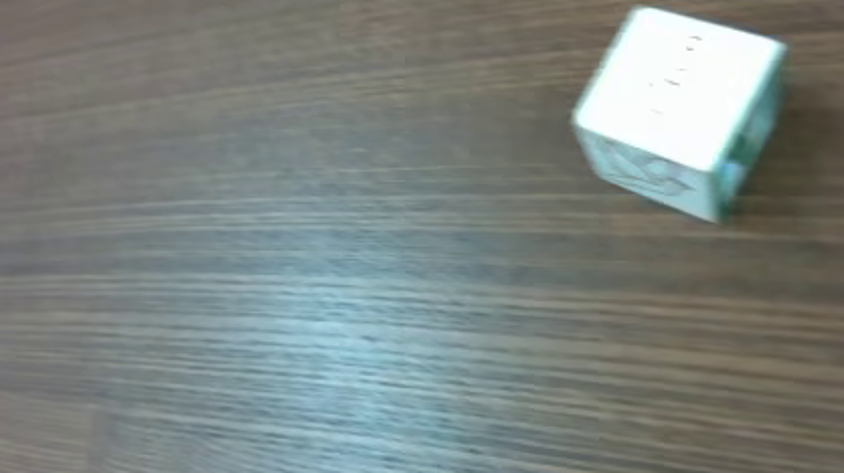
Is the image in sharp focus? No, the image is noticeably blurred.
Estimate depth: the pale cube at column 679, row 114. Approximately 5 inches.
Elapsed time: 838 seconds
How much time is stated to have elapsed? The stated elapsed time is 838 seconds.
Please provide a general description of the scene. The photo shows a brown surface with a streaked, wood-like grain, viewed from above. A small, mostly white, box-shaped object with dark markings and some green on one side rests towards the upper right. The rest of the surface is empty, apart from a pale patch of reflected light.
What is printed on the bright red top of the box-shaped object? The top of the object is white rather than red, and its small dark markings are too blurred to read.
